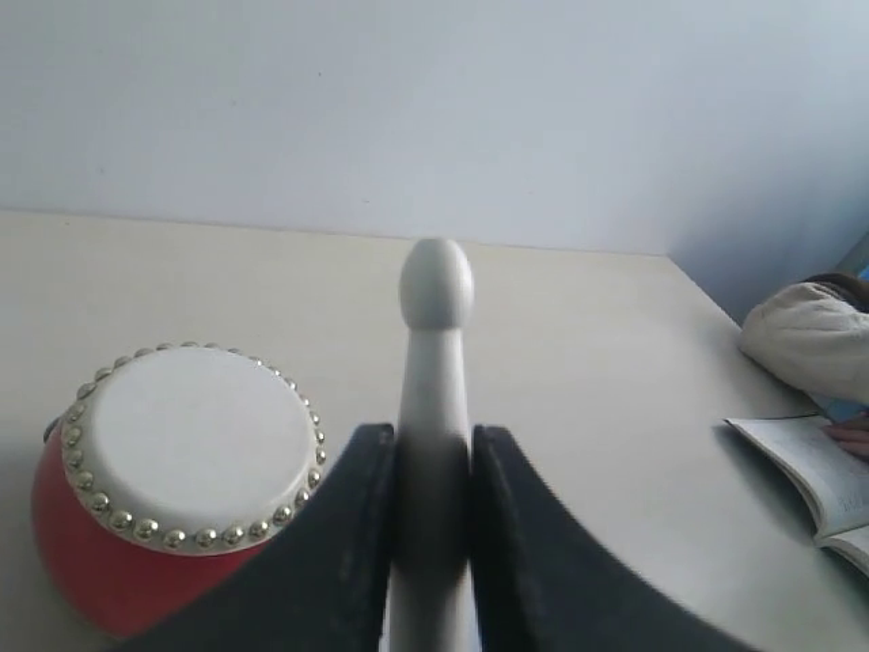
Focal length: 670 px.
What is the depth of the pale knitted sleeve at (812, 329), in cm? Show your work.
Actual size ≈ 12.4 cm
Edge pixels: (800, 388), (821, 286)
Size in pixels = √((821 − 800)² + (388 − 286)²) = 104 px
Distance = focal length × actual size / size in pixels = 670 × 12.4 / 104 = 79.9 cm
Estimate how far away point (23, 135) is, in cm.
51.1
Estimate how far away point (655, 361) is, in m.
0.756
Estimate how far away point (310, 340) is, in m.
0.560
